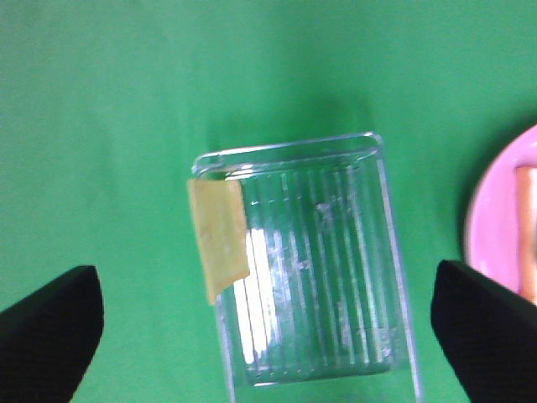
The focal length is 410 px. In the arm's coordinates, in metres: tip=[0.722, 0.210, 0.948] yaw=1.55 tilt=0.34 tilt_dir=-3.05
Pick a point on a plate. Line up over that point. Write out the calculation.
Plate: pixel (491, 238)
Where the gripper would land: (272, 216)
Offset right in the picture ≈ 0.170 m
Offset up in the picture ≈ -0.013 m
Picture right, in the arm's axes = (cos(yaw), sin(yaw)) = (cos(1.55), sin(1.55)) = (0.021, 1.000)
Picture up, in the arm's axes = (-sin(yaw), cos(yaw)) = (-1.000, 0.021)
Move = offset right × picture right + offset up × picture up = 0.170 × (0.021, 1.000) + (-0.013) × (-1.000, 0.021) = (0.017, 0.170) m
Goal = tip + move = (0.722, 0.210) + (0.017, 0.170) = (0.739, 0.380) m
Length of the move = √(0.017² + 0.170²) = 0.171 m
Already lined up (within 0.02 m)? 0.171 ≥ 0.02, so no
